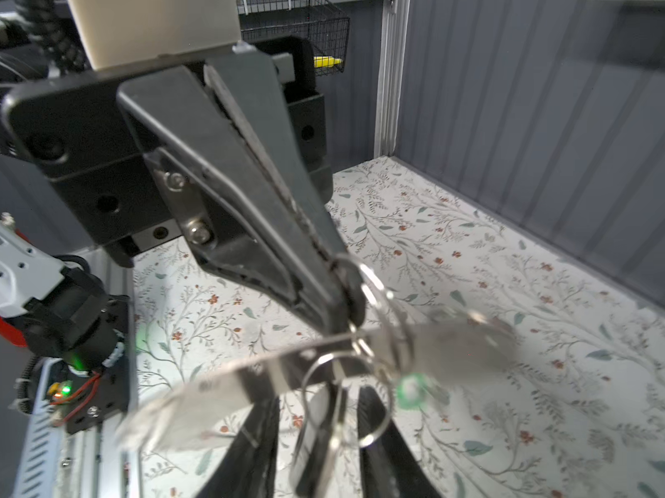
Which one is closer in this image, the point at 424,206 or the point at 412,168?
the point at 424,206

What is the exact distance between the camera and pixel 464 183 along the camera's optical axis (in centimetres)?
70.4

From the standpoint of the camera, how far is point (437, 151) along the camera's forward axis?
736mm

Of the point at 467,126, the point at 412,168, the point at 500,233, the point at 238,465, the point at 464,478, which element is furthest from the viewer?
the point at 412,168

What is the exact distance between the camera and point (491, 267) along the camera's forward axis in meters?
0.517

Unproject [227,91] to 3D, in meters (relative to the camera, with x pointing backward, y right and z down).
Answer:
(-0.080, -0.031, -0.043)

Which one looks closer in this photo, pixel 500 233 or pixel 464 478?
pixel 464 478

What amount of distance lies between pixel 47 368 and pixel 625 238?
0.927 m

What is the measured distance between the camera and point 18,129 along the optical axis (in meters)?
0.067

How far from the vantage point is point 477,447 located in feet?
1.078

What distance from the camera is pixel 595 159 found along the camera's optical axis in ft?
1.548

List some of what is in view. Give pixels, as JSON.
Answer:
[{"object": "dark-headed key", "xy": [314, 435]}, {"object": "green-tagged key", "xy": [410, 390]}]

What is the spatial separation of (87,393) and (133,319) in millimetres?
119

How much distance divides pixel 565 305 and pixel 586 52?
359 millimetres

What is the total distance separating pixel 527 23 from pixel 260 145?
0.627 meters

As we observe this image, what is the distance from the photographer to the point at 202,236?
10.0cm

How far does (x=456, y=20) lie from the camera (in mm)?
572

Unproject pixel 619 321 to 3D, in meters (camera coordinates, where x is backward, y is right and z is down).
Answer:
(-0.435, 0.420, 0.098)
